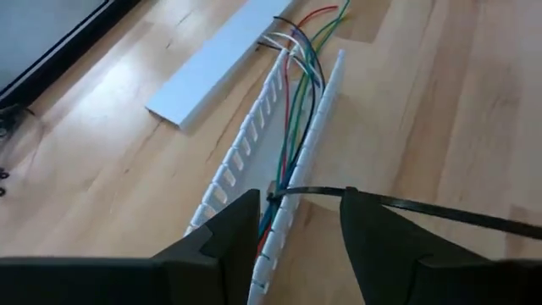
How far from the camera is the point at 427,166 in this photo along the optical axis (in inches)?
8.47

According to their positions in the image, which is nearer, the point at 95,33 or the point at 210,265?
the point at 210,265

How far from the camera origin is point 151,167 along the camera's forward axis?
0.24 m

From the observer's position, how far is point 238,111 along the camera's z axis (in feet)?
0.86

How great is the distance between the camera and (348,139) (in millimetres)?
234

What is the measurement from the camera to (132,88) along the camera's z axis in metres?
0.29

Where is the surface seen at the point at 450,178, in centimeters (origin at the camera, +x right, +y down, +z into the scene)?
(13.6, 1.8, 20.9)

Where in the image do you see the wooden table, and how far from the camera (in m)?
(423, 101), 0.247 m

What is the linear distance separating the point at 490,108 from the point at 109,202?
336mm

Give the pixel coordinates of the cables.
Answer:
(295,127)

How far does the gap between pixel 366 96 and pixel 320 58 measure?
0.218ft

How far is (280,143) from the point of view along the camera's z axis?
23.8cm

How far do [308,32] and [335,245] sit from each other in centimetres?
23.4

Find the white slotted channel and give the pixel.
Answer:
[241,161]

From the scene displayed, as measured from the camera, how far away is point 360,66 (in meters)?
0.28

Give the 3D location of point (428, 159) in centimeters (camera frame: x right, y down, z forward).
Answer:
(12.4, 0.4, 21.8)

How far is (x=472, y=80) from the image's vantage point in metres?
0.25

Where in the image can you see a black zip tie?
(406, 206)

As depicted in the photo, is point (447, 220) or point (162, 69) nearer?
point (447, 220)

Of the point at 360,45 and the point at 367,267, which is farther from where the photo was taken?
the point at 360,45

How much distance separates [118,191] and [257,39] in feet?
0.70

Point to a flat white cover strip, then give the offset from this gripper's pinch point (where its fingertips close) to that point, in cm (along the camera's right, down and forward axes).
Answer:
[212,72], offset (-7.5, -10.6, 18.0)
